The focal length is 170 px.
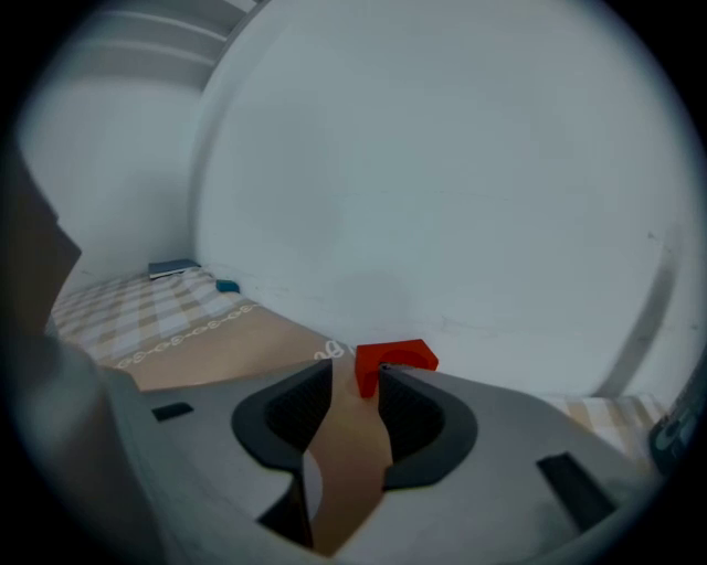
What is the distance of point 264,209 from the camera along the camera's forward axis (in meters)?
0.228

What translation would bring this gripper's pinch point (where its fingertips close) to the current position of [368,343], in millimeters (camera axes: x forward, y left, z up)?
(75, -22, -19)

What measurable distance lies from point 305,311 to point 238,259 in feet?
0.625

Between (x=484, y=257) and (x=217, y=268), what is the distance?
0.503 meters

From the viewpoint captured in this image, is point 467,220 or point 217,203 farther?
point 217,203

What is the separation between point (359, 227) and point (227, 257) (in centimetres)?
31.2

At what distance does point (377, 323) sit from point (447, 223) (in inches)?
4.75

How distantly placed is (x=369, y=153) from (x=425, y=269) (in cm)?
13.1

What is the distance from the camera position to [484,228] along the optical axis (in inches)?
4.73

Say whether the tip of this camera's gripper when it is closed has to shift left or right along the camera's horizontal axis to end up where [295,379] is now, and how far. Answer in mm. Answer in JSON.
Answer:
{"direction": "left", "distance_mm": 24}

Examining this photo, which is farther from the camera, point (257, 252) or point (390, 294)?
point (257, 252)

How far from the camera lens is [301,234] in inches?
7.99

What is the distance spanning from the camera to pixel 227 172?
26.3cm

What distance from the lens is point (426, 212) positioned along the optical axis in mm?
139

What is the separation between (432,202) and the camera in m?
0.135

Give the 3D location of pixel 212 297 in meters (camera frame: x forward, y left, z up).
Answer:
(0.247, 0.258, -0.030)

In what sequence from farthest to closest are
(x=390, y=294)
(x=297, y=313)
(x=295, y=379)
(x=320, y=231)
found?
(x=297, y=313) > (x=320, y=231) > (x=390, y=294) > (x=295, y=379)

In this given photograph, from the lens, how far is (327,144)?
6.42 inches

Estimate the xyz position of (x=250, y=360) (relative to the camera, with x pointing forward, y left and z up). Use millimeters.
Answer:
(143, 106, -81)

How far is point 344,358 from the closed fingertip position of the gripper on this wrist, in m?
0.063

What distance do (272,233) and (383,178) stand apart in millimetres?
172

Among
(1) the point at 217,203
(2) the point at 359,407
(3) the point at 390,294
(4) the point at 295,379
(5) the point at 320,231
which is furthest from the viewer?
(1) the point at 217,203

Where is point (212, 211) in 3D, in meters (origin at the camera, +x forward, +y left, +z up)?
(0.320, 0.351, 0.171)

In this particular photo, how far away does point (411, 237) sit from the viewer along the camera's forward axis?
0.491 ft

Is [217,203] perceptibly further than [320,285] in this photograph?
Yes

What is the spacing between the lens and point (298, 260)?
0.209 m

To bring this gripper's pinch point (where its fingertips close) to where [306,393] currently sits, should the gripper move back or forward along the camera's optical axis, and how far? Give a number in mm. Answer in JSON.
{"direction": "back", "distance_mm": 29}
